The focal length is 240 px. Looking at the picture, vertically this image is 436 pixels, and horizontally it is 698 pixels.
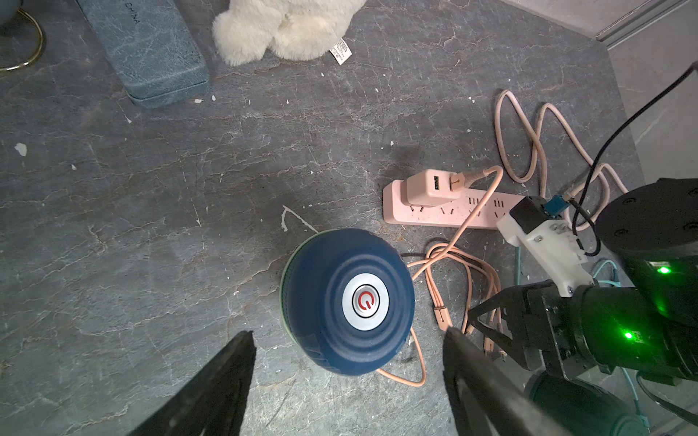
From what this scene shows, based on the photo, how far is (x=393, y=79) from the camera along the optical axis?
1.079 ft

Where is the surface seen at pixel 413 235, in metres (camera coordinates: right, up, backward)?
(0.080, -0.030, -0.295)

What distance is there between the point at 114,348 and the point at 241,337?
0.175 metres

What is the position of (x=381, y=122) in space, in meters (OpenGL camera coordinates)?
(0.043, 0.101, -0.309)

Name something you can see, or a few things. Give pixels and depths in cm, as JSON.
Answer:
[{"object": "navy blue domed grinder", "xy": [329, 272], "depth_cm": 13.7}]

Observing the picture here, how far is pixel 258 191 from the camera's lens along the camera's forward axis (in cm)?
24.2

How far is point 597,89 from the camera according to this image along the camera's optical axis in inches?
20.69

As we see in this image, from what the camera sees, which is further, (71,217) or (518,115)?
(518,115)

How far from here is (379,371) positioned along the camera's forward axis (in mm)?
247

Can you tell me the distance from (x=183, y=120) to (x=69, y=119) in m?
0.081

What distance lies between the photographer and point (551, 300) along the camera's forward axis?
216mm

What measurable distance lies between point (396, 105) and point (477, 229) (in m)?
0.191

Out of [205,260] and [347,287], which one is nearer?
[347,287]

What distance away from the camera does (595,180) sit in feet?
1.484

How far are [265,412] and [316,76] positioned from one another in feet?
1.057

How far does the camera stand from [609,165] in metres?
0.461

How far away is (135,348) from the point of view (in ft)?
0.620

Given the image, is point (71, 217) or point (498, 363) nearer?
point (71, 217)
